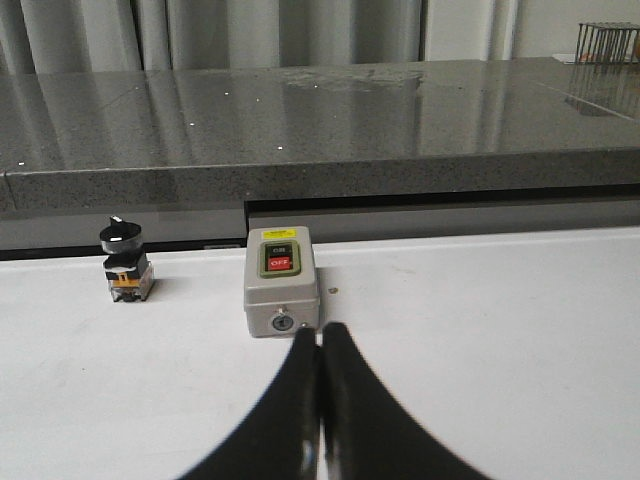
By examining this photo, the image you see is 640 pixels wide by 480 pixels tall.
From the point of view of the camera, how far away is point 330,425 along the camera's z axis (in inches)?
3.47

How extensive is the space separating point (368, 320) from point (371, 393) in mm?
340

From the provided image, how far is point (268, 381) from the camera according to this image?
357 mm

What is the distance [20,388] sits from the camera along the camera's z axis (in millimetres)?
355

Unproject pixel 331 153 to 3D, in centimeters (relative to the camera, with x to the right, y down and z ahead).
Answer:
(1.5, -7.8, 51.5)

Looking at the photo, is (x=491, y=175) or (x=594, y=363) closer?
(x=594, y=363)

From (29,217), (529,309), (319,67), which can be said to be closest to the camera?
(529,309)

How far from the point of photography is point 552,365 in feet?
1.20

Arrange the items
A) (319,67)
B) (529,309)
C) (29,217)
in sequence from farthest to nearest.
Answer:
(319,67) > (29,217) > (529,309)

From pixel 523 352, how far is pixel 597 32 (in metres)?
0.91

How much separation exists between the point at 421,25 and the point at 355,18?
151 millimetres

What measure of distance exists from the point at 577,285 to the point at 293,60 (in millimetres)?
818

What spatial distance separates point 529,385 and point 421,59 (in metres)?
0.91

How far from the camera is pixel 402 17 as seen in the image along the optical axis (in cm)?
106.0

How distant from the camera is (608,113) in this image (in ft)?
2.10

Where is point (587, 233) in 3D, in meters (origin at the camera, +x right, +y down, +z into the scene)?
(0.300, 0.006, 0.550)

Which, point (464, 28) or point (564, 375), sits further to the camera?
point (464, 28)

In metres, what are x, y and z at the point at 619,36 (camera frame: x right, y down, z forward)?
(0.610, -0.387, 0.999)

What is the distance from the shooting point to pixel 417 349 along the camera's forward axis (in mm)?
383

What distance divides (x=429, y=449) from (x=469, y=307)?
385 millimetres

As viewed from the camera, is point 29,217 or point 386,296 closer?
point 386,296

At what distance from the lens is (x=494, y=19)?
3.489 feet

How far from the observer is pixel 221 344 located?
39.3 cm
